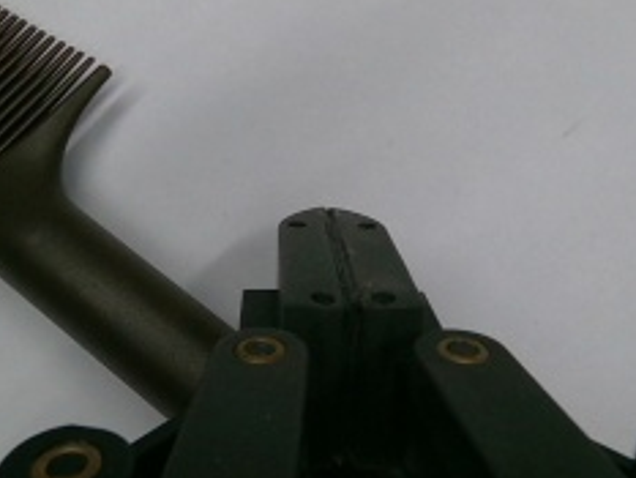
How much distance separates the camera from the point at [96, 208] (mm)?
The depth is 117 millimeters.
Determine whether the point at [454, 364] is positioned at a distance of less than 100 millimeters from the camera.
yes
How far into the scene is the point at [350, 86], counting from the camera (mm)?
126 millimeters or so.
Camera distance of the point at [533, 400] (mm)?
The point at [533, 400] sits about 64 millimeters away.
